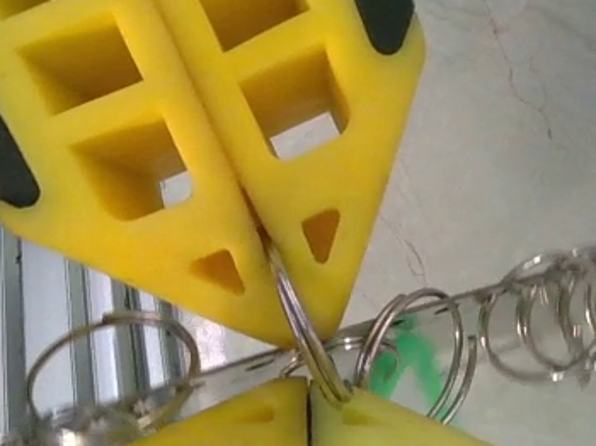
1. Quick one: depth of pixel (142, 336) in m? A rough figure will do. Leave out the unit.
0.26
2. Find the depth of pixel (486, 315). (Unit: m) A rough figure will do. Leave out the unit.
0.23
3. What's the depth to pixel (249, 411) in m? A rough figure will do. Leave out the unit.
0.08
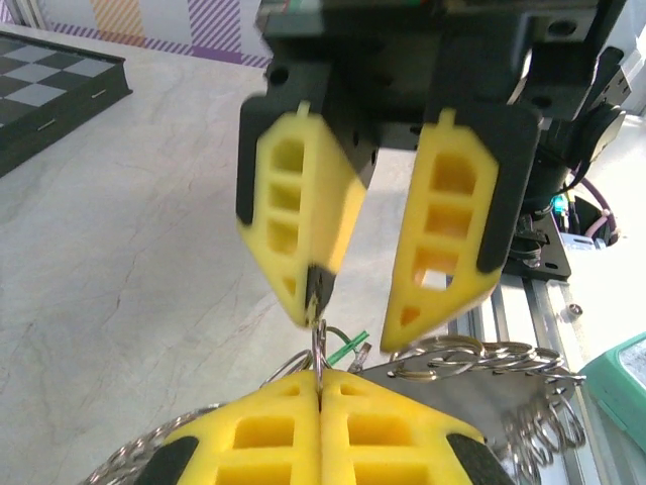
4. Quick one: depth of pixel (476, 139) in m? A rough figure will do. Leave out the unit.
0.09
5. Find the depth of pixel (152, 83). (Unit: m) A rough figure will do. Leave out the unit.
0.53
6. What's the depth to pixel (185, 74) in m? A rough figure will do. Leave out the unit.
0.56
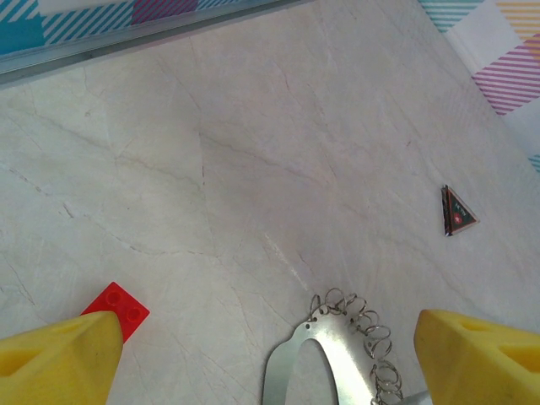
7. Quick one: depth of pixel (459, 262) in m? A rough figure will do. Leave out the unit.
0.40
8. Find the depth of pixel (395, 108). (Unit: m) A rough figure will do. Leave out the unit.
0.44
9. What's the depth to pixel (346, 25) in m? A rough figure will do. Leave out the unit.
0.45
